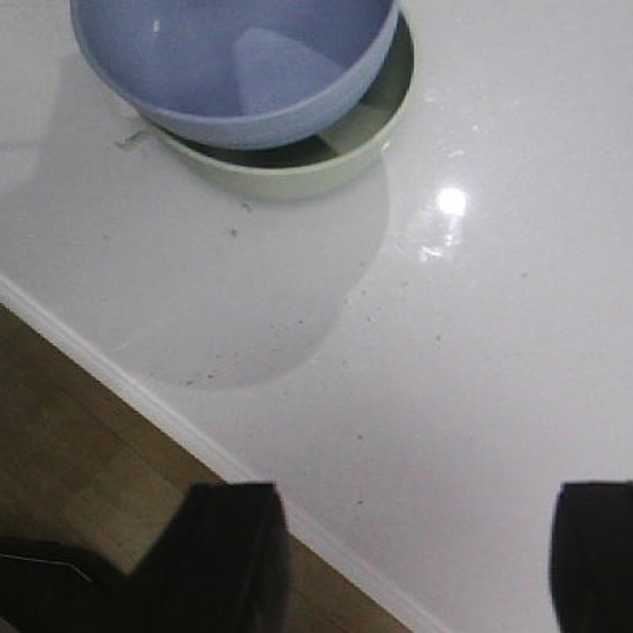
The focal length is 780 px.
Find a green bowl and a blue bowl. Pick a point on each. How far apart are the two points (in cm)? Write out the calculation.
Green bowl: at (297, 172), depth: about 33.7 cm
Blue bowl: at (232, 48), depth: about 39.5 cm
Gap across the image: about 8.4 cm
Depth gap = 39.5 - 33.7 = 5.8 cm
Total distance = sqrt(gap across the image^2 + depth gap^2) = sqrt(8.4^2 + 5.8^2) = 10.2 cm
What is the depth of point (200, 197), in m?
0.39
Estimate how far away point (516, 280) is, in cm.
38.9
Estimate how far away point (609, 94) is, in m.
0.44
